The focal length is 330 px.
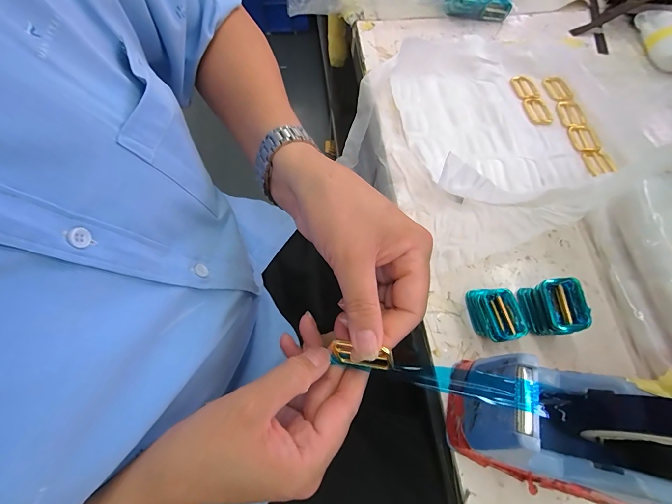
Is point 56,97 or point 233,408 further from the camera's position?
point 233,408

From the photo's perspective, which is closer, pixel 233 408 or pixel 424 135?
pixel 233 408

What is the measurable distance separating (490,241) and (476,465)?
20.0 cm

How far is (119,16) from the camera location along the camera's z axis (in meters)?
0.218

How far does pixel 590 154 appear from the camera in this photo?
0.411 m

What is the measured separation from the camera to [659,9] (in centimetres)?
52.0

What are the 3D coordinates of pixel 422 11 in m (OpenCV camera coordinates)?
(0.142, -0.395, 0.549)

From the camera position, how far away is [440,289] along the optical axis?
1.090ft

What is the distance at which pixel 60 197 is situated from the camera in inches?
6.61

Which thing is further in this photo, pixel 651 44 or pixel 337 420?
pixel 651 44

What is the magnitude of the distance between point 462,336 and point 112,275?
0.929ft

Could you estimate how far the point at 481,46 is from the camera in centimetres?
47.6

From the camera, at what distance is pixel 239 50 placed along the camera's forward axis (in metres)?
0.311

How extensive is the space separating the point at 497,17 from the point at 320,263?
1.651 ft

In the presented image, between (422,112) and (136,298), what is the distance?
387 mm

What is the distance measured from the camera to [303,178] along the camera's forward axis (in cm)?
23.4

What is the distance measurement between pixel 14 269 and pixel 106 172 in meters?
0.064

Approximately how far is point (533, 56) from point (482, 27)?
0.118m

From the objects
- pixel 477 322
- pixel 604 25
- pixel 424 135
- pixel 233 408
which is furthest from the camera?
pixel 604 25

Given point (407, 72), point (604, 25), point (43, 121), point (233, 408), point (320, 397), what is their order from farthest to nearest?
point (604, 25)
point (407, 72)
point (320, 397)
point (233, 408)
point (43, 121)

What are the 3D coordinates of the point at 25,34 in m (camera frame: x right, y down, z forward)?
(-0.143, -0.101, 0.154)

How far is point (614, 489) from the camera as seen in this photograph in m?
0.204

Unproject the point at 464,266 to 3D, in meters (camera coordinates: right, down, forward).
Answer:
(0.133, 0.015, 0.344)
